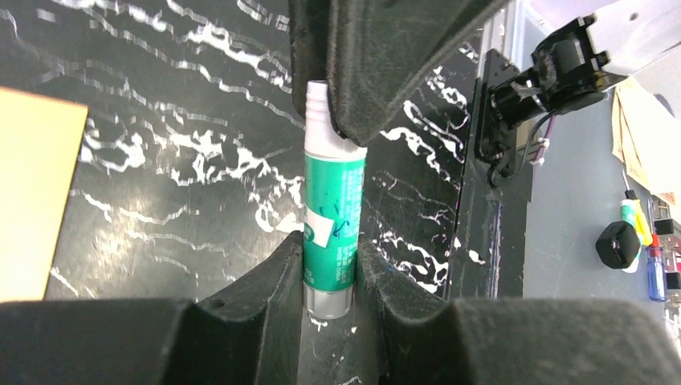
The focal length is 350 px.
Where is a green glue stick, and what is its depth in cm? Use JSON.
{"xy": [334, 156], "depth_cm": 10.6}
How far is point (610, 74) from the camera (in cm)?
36.3
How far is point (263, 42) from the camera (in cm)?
33.3
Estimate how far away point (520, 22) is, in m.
0.60
